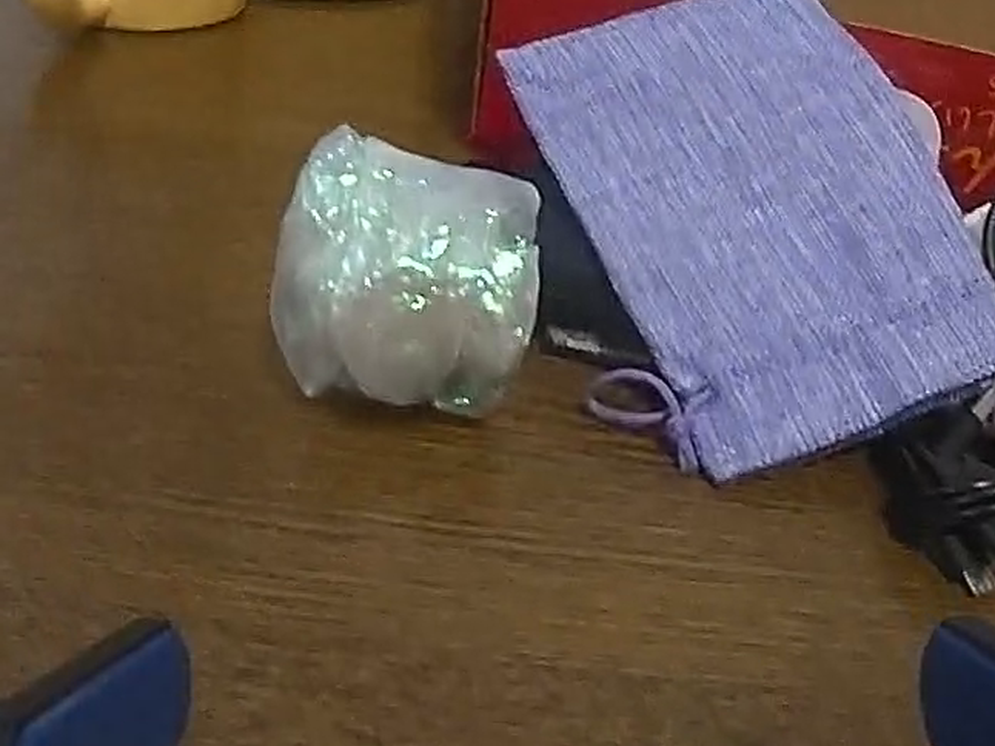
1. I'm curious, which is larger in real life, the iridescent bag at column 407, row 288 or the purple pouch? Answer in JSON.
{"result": "purple pouch"}
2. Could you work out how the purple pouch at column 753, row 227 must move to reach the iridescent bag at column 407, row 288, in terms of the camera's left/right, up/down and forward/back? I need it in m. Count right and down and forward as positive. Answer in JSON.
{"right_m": -0.081, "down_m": 0.019, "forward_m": -0.056}
